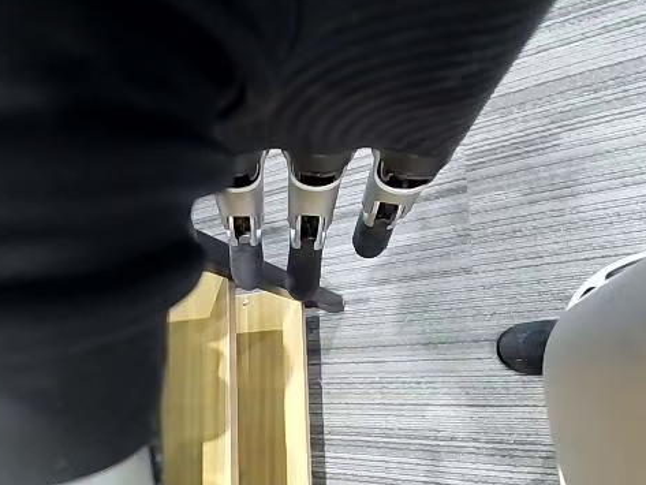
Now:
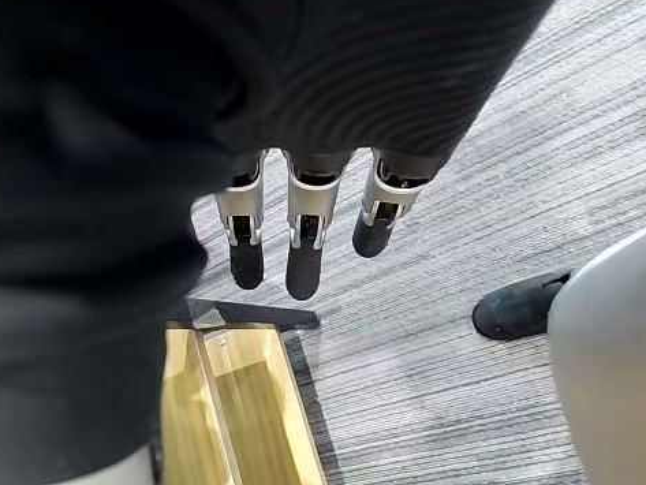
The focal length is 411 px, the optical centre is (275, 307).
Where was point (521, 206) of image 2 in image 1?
[578, 246]
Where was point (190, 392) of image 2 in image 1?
[209, 340]
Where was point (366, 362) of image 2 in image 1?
[379, 359]
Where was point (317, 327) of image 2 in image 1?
[340, 312]
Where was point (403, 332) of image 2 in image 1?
[424, 339]
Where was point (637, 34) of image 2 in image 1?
out of view
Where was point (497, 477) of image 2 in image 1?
out of view
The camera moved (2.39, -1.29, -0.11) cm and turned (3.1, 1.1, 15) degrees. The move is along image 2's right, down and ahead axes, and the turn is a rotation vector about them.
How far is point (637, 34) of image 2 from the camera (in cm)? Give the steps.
Same point in image 1: out of view, so can't triangulate
Depth ≈ 43.5 cm
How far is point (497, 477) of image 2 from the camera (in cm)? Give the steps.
Same point in image 1: out of view, so can't triangulate
Depth ≈ 49.4 cm
